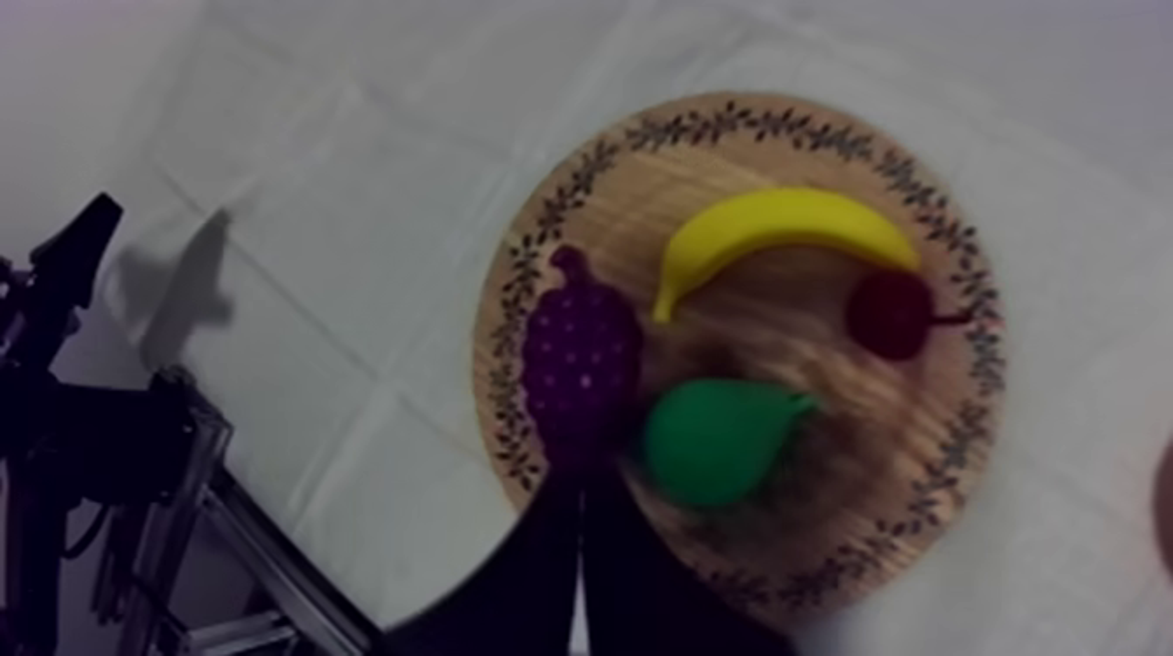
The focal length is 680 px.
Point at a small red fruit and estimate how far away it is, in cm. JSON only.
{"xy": [889, 311], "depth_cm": 31.1}
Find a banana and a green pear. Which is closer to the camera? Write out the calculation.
Banana: at (779, 236), depth ≈ 35.2 cm
Green pear: at (716, 440), depth ≈ 31.6 cm
Comparison: 31.6 < 35.2
Closer: green pear
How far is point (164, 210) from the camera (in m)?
0.541
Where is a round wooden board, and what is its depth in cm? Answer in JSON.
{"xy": [540, 227], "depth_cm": 41.1}
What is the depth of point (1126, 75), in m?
0.318
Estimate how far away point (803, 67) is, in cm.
38.2
